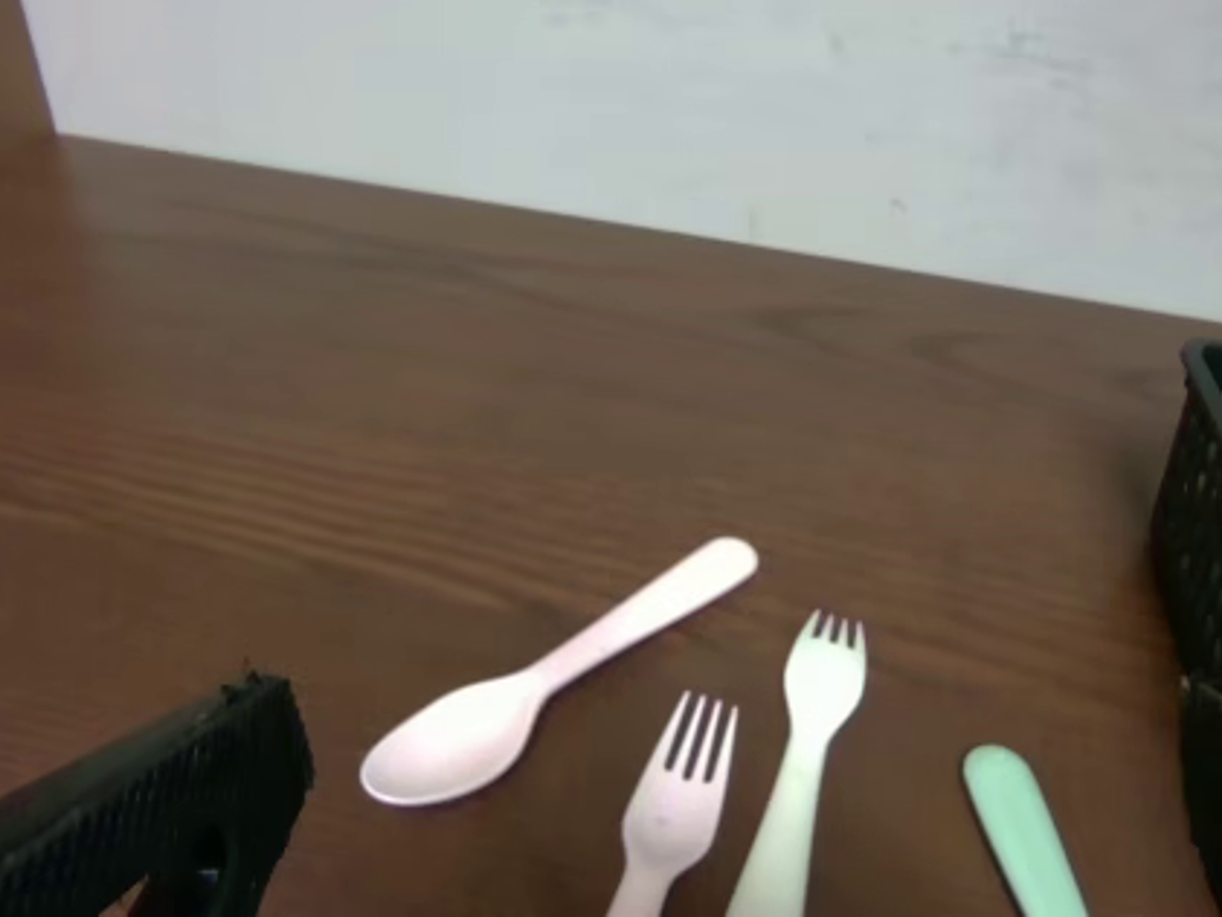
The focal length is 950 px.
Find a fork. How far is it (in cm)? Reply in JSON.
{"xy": [671, 819], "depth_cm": 26.6}
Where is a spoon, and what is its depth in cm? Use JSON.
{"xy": [451, 747], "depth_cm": 27.4}
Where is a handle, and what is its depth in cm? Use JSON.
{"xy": [721, 564], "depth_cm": 35.4}
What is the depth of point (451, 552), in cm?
34.9
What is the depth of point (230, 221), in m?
0.565
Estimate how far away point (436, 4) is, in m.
0.569
